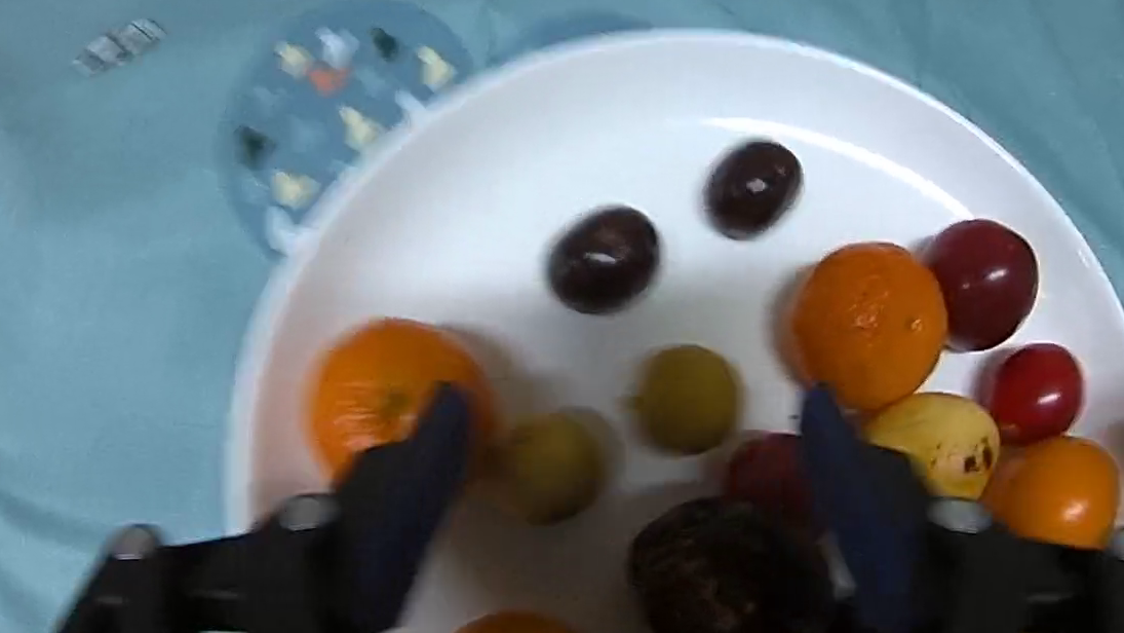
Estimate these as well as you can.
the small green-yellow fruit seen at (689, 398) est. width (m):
0.026
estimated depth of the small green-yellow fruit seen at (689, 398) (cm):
14.7
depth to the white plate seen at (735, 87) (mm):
200
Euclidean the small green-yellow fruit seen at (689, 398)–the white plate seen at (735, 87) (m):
0.103
